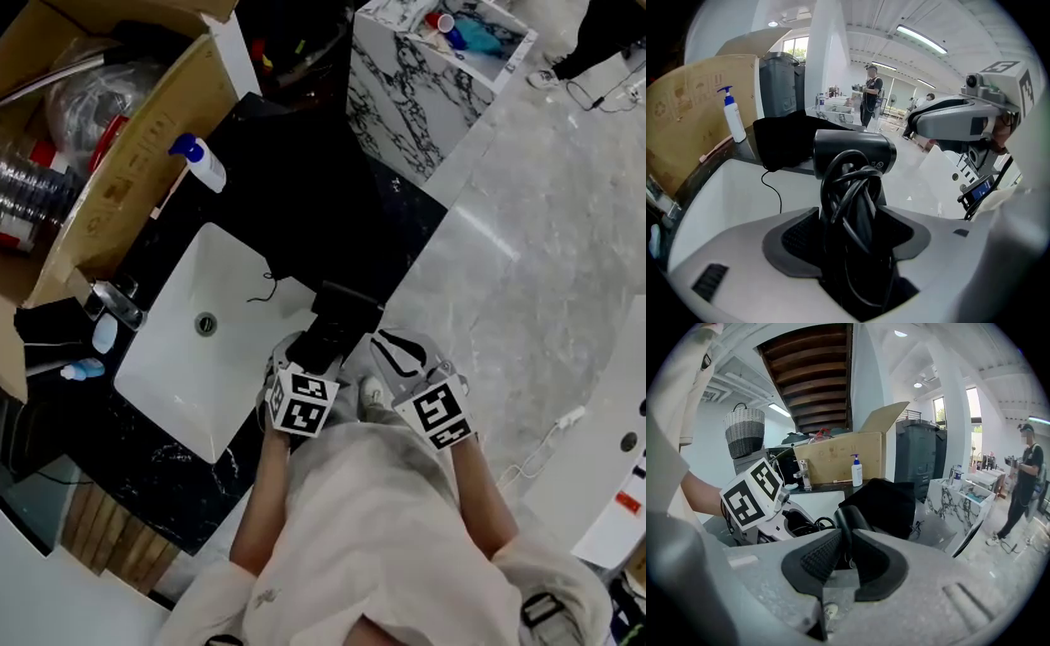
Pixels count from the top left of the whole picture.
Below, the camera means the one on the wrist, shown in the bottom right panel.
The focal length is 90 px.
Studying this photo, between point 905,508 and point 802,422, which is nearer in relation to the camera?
point 905,508

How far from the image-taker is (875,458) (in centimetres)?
53.6

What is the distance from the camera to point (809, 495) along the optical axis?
0.472m

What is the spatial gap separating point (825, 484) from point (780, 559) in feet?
1.790

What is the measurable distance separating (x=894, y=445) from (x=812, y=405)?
1923mm

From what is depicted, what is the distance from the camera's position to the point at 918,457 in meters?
0.804

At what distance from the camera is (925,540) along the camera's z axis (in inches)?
6.39

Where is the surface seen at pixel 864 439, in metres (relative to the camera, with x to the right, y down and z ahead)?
(0.098, -0.232, 0.481)

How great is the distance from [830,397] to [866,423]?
1.291 meters

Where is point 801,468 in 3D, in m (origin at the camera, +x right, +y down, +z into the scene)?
(-0.248, -0.076, 0.506)

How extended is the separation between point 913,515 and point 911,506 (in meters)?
0.049

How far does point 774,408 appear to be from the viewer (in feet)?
6.314

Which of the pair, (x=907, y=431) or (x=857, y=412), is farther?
(x=857, y=412)

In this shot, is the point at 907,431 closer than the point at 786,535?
No

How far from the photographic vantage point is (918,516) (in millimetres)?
237

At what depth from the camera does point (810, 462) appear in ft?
1.752

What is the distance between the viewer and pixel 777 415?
7.600ft
